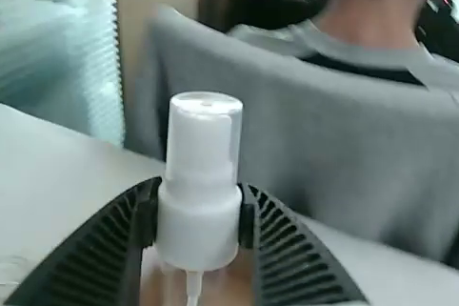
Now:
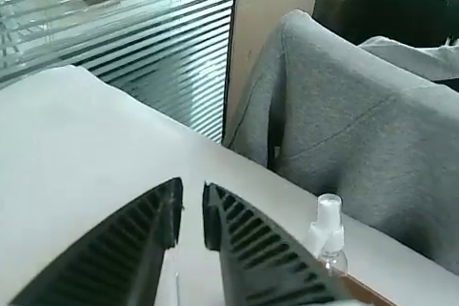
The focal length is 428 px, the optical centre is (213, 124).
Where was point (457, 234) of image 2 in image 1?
[323, 185]
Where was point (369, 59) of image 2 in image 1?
[229, 42]
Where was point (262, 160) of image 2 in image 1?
[156, 153]
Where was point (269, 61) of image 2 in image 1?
[148, 58]
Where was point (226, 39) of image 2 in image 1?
[114, 52]
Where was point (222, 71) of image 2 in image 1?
[115, 84]
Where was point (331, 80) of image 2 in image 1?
[203, 67]
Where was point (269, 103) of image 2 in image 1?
[154, 98]
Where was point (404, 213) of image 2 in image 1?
[280, 175]
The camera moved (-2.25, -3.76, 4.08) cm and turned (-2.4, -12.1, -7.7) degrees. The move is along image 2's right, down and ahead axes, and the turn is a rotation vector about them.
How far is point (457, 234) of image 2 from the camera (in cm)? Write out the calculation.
In image 1: (323, 185)
Lens distortion: small
Without the rotation = (323, 185) rotated by (2.4, 12.1, 7.7) degrees = (416, 192)
Parallax in y = 192 - 234 = -42 px
Pixels from centre = 192 - 124 = 68 px
Depth = (focal length · move down - pixels from centre · move ahead) / parallax = (428 · (-3.76) - 68 · 4.08) / (-42) = (-1609.28 - 277.44) / (-42) = -1886.72 / (-42) = 44.9 cm
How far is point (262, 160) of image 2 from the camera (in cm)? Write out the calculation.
In image 1: (156, 153)
Lens distortion: small
Without the rotation = (156, 153) rotated by (2.4, 12.1, 7.7) degrees = (244, 133)
Parallax in y = 133 - 160 = -27 px
Pixels from centre = 133 - 124 = 9 px
Depth = (focal length · move down - pixels from centre · move ahead) / parallax = (428 · (-3.76) - 9 · 4.08) / (-27) = (-1609.28 - 36.72) / (-27) = -1646 / (-27) = 61.0 cm
